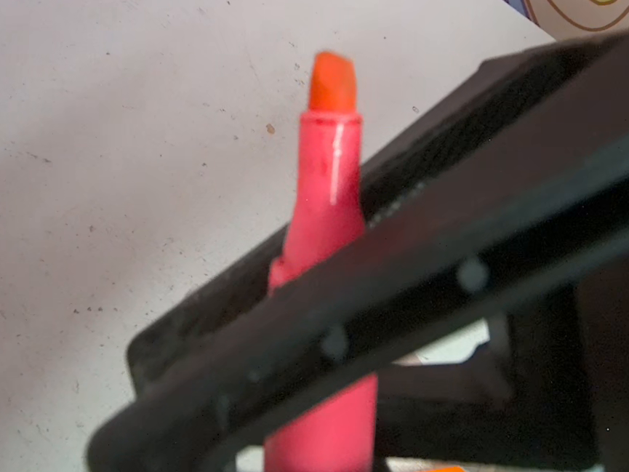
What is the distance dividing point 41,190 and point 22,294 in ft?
0.182

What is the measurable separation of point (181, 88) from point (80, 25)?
8.2cm

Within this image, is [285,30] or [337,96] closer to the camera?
[337,96]

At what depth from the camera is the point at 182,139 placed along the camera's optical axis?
30.6 cm

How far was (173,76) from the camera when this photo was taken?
0.324 m

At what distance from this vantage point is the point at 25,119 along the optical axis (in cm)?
27.6

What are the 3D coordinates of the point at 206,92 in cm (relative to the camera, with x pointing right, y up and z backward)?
(-7.6, 9.5, -32.7)

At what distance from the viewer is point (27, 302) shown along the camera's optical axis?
0.240 metres

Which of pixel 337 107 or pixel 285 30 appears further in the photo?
pixel 285 30

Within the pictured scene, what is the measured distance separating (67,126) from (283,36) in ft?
0.582

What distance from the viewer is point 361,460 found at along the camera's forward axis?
67 millimetres

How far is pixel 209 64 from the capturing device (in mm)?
338

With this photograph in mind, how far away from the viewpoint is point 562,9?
0.528 m

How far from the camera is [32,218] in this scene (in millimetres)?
256

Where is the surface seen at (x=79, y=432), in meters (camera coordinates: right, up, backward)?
(-0.108, -0.082, -0.228)

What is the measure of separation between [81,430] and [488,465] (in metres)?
0.205

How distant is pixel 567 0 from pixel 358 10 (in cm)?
26.0

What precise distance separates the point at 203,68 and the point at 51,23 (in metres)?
0.104

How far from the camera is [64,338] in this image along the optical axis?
0.240 m

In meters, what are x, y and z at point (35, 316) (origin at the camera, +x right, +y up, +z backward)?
(-0.138, -0.036, -0.239)
